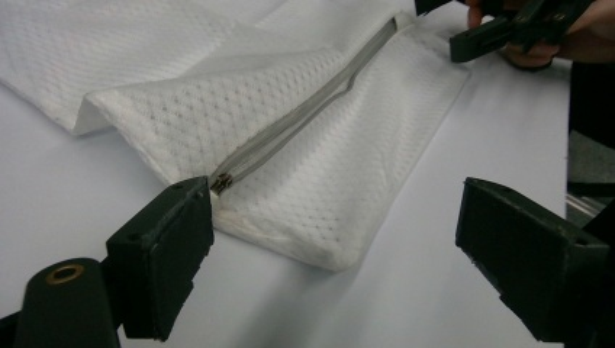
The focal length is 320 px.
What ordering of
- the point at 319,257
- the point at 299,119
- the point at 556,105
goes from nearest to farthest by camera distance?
the point at 319,257 → the point at 299,119 → the point at 556,105

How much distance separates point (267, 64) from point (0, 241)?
0.15 m

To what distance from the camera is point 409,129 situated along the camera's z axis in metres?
0.24

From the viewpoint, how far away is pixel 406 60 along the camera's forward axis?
0.29 metres

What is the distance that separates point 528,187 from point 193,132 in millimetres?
231

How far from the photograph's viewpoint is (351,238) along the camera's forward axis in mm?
162

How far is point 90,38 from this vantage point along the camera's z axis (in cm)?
21.9

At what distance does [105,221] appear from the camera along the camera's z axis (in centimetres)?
15.5

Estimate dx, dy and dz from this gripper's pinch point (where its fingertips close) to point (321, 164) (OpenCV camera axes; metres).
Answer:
(-0.001, -0.014, 0.085)

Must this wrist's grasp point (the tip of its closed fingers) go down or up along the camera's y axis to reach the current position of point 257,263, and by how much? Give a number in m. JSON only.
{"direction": "down", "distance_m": 0.037}

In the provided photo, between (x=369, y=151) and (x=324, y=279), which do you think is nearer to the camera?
(x=324, y=279)

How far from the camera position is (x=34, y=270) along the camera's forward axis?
136mm

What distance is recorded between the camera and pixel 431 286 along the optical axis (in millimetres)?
169

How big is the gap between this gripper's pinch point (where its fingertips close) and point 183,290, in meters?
0.06

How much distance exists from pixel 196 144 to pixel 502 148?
8.96 inches

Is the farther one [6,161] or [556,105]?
[556,105]

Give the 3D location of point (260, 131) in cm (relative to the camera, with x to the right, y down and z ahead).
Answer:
(-2.5, -2.3, 16.7)

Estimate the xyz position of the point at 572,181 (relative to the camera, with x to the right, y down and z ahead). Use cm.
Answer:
(107.2, 3.1, 126.5)

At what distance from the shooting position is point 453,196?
209 mm

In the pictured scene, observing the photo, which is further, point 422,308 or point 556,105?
point 556,105

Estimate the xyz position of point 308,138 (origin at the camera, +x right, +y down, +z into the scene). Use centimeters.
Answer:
(0.0, -2.3, 20.0)

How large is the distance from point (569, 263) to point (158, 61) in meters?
0.24

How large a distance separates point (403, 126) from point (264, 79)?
11.6cm

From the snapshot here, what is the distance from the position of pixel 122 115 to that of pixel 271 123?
71 millimetres

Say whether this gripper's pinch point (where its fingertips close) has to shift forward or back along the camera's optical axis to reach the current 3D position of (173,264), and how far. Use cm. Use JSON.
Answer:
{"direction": "back", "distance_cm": 4.1}

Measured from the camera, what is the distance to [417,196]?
0.665ft

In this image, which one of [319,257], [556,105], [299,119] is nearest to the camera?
[319,257]
